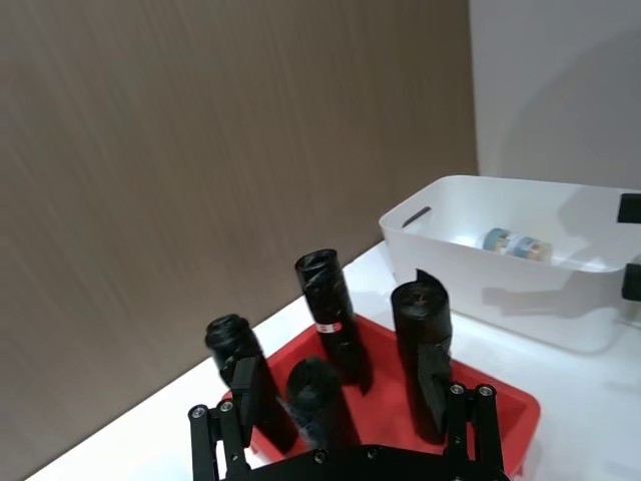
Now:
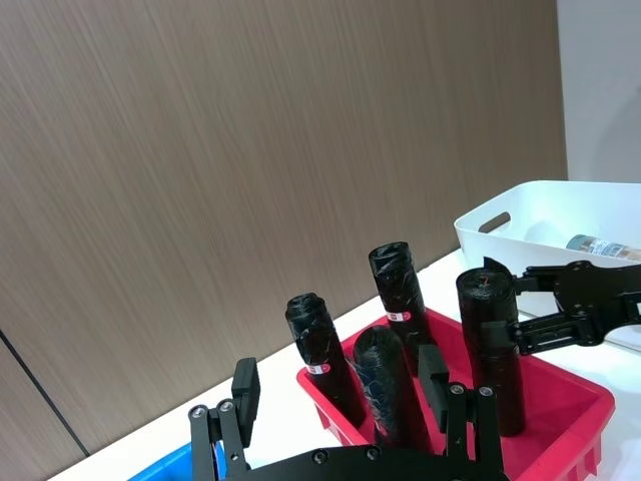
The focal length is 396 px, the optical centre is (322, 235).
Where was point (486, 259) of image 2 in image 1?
[419, 272]
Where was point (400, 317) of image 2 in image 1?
[330, 328]
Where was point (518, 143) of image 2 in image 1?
[437, 136]
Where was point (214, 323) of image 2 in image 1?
[121, 342]
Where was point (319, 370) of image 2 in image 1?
hidden
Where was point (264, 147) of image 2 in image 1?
[173, 141]
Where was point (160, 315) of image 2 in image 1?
[51, 341]
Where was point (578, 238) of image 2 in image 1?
[495, 232]
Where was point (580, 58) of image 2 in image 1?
[492, 54]
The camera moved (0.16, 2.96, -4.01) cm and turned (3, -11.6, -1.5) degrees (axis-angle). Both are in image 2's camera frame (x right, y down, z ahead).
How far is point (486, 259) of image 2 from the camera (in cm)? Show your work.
Same point in image 1: (419, 272)
Lens distortion: small
Without the rotation = (419, 272) rotated by (-3, 11.6, 1.5) degrees = (509, 301)
Shift in y = 301 - 259 = 42 px
Pixels from centre = 301 - 235 = 66 px
Depth = (focal length * move down - pixels from centre * move ahead) / shift = (396 * 2.96 - 66 * (-4.01)) / 42 = (1172.16 - (-264.66)) / 42 = 1436.82 / 42 = 34.2 cm
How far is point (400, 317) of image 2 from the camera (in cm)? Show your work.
Same point in image 1: (330, 328)
Lens distortion: small
Without the rotation = (330, 328) rotated by (-3, 11.6, 1.5) degrees = (410, 354)
Shift in y = 354 - 317 = 37 px
Pixels from centre = 354 - 235 = 119 px
Depth = (focal length * move down - pixels from centre * move ahead) / shift = (396 * 2.96 - 119 * (-4.01)) / 37 = (1172.16 - (-477.19)) / 37 = 1649.35 / 37 = 44.6 cm
